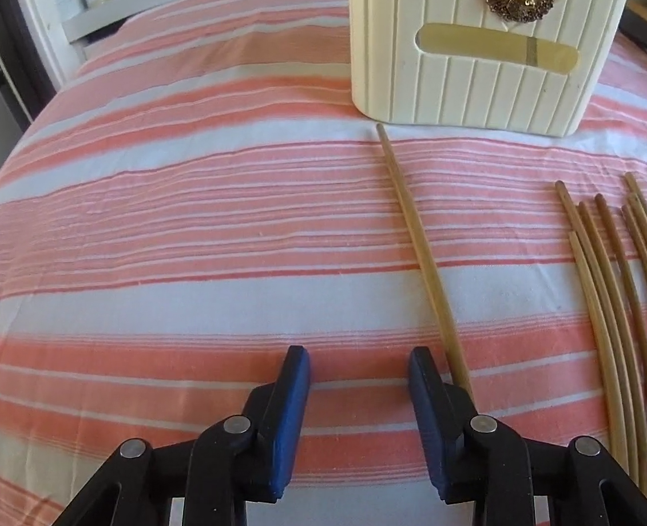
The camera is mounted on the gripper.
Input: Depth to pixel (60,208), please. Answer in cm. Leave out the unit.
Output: 18.6
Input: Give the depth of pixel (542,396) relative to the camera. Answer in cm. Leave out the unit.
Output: 10.6
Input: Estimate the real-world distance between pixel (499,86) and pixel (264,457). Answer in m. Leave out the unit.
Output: 0.202
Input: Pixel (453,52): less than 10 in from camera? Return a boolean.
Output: true
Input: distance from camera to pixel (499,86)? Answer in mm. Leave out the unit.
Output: 161
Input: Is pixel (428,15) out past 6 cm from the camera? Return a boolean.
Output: true
